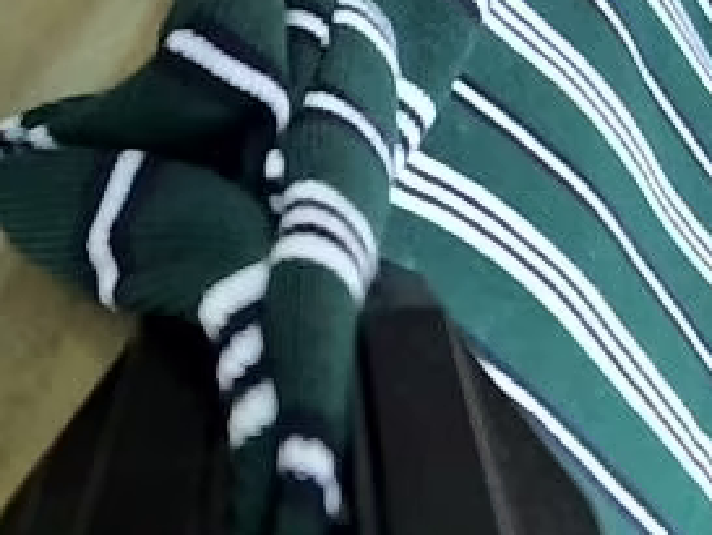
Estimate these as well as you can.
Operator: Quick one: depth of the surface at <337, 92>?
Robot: 8.6 cm
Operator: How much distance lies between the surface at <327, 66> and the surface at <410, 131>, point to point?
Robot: 2.1 cm
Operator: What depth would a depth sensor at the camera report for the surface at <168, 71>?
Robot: 8.1 cm
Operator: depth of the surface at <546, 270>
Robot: 13.3 cm
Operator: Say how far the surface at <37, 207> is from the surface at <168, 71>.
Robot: 2.0 cm
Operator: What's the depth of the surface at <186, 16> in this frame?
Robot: 8.4 cm
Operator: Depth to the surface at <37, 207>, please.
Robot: 8.3 cm
